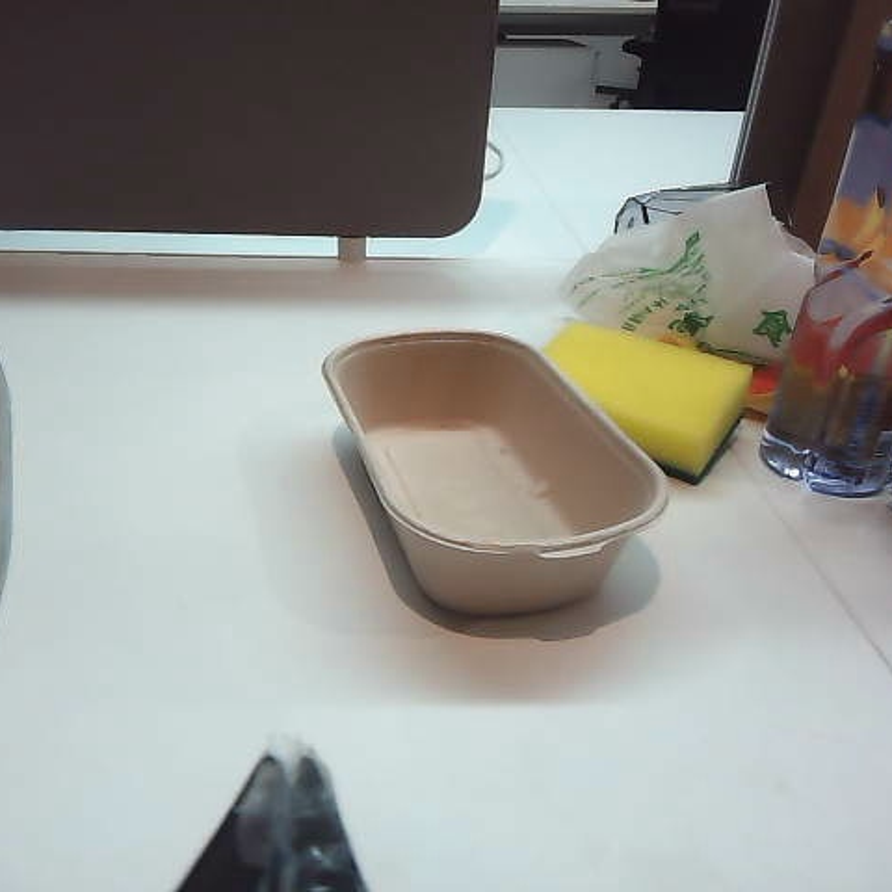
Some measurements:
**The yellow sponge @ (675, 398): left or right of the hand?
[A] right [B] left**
A

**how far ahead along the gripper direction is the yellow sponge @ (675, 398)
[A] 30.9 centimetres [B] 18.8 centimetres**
A

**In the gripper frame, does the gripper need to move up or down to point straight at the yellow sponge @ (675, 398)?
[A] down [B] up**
A

